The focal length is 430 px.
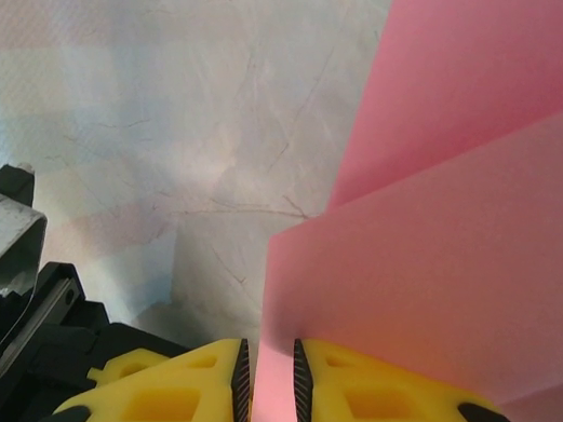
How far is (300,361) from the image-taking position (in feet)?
0.271

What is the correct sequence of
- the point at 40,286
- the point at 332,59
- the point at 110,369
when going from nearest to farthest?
1. the point at 332,59
2. the point at 110,369
3. the point at 40,286

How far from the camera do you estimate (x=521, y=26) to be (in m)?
0.061

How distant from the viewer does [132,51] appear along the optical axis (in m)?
0.136

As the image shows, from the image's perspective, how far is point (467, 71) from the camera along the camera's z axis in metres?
0.068

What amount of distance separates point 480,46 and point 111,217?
168 millimetres

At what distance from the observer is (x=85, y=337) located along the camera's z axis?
0.455ft

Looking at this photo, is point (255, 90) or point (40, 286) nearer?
point (255, 90)

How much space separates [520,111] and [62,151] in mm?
211

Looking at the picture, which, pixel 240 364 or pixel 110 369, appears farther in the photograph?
pixel 110 369

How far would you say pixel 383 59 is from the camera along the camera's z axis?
77 millimetres

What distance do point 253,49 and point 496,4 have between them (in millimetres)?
53

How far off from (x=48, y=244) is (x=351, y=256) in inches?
10.62

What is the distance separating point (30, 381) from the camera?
0.127 meters

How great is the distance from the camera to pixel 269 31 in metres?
0.094

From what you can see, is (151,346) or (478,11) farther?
(151,346)

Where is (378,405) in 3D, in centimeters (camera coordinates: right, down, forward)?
(1.6, 3.2, 7.2)

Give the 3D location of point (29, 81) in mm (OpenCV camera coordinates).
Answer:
(-134, -69, 216)

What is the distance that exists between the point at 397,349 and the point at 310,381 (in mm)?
21

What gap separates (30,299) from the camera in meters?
0.149

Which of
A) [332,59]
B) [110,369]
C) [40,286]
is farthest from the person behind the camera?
[40,286]

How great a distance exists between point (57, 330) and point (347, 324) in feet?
0.337

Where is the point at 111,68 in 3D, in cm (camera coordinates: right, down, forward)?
(-6.1, -5.2, 14.9)
